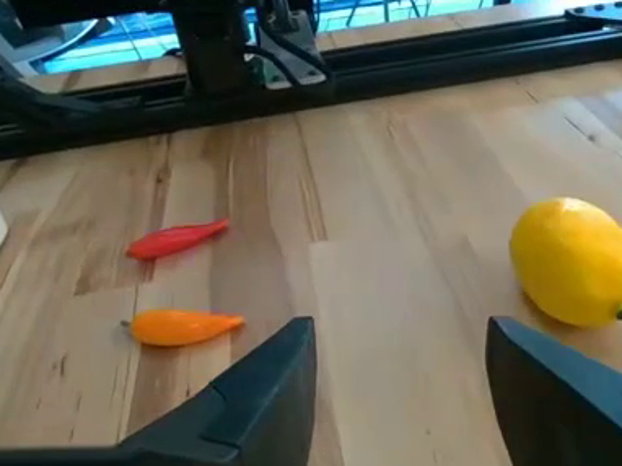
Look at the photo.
the yellow lemon seen at (573, 258) or the red pepper seen at (165, 241) nearest fingertips - the yellow lemon
end effector tip to the orange pepper seen at (165, 328) distance - 6.9 in
